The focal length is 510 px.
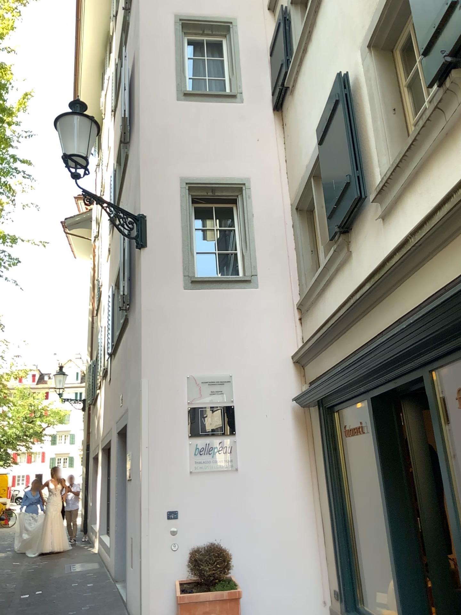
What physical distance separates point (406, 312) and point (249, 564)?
2991 millimetres

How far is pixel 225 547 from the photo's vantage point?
464 cm

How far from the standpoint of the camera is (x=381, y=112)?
3691 mm

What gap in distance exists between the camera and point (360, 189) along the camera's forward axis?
148 inches

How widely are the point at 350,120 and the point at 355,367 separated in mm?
1945

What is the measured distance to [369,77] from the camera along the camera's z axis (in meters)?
3.85

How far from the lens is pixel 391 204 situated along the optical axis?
3340mm

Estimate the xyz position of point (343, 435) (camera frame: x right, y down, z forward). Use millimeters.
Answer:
(1020, 1176, 4668)

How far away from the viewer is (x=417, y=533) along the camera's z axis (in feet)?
12.3

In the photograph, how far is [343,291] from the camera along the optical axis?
13.9 ft

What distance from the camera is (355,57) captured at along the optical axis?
4.02 meters

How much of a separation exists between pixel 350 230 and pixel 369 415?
1.49m

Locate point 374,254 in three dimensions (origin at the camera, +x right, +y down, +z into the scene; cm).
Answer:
(101, -36, 362)

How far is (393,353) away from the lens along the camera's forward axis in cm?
307

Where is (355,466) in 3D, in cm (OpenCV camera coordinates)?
(111, 144, 459)
